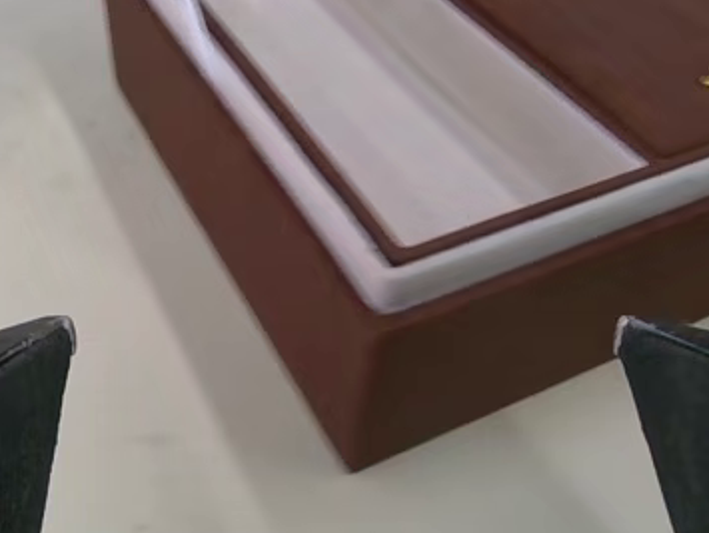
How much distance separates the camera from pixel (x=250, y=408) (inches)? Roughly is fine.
Estimated at 7 in.
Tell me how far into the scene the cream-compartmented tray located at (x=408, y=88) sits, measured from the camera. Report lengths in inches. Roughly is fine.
9 in or so.
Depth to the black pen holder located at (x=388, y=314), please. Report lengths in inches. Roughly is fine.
This photo doesn't show any black pen holder.
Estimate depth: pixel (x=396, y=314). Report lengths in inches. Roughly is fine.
Its depth is about 6 in.
